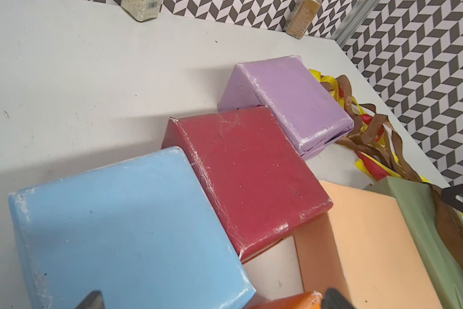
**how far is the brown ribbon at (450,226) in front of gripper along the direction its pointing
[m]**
0.217 metres.

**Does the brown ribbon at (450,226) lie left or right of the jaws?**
Right.

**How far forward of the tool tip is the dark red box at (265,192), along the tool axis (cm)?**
15.6 centimetres.

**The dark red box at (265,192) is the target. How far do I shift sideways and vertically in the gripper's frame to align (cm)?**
7.3 centimetres to the right, then 8.5 centimetres down.

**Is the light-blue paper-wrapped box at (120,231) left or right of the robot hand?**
Left.

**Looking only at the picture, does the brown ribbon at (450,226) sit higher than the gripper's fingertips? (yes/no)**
Yes.

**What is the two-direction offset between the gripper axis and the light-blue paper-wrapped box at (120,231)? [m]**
0.050 metres to the left, then 0.064 metres down.

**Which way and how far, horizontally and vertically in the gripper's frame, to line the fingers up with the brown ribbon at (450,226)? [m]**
0.344 metres to the right, then 0.185 metres down.

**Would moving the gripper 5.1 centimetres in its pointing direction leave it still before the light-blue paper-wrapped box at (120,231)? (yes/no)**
Yes.

